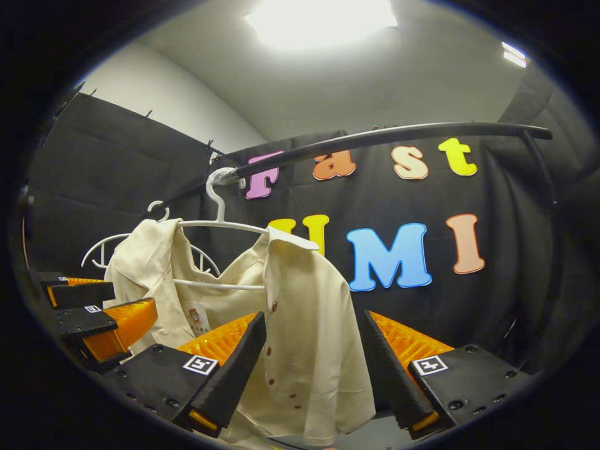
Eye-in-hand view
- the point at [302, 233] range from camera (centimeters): 94.6
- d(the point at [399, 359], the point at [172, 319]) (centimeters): 24.9
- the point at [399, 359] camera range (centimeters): 6.9
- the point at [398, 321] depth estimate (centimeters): 65.4
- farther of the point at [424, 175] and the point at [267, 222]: point at [267, 222]
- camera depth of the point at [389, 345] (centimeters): 8.5
